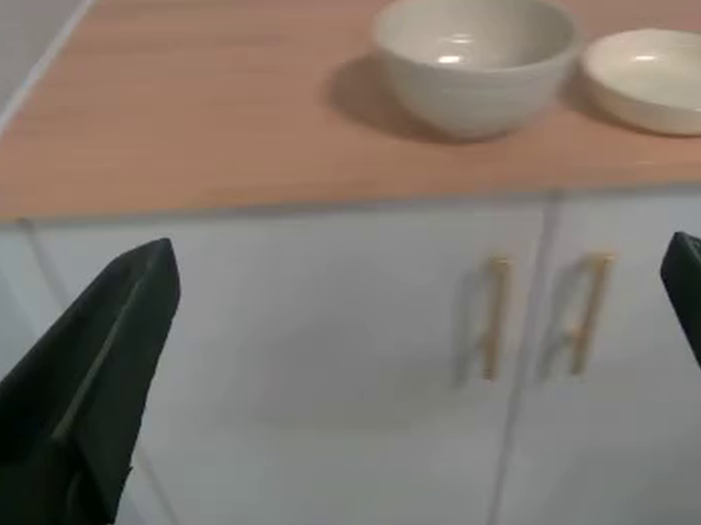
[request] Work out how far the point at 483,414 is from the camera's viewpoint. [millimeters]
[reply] The point at 483,414 sits 588 mm from the camera.
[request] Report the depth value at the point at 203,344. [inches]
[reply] Looking through the camera, the point at 203,344 is about 20.5 in away.
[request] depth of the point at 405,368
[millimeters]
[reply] The camera sees the point at 405,368 at a depth of 543 mm.
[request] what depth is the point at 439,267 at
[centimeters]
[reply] The point at 439,267 sits 47.0 cm from the camera.
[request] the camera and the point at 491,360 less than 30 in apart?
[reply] yes
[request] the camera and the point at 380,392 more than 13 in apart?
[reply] yes
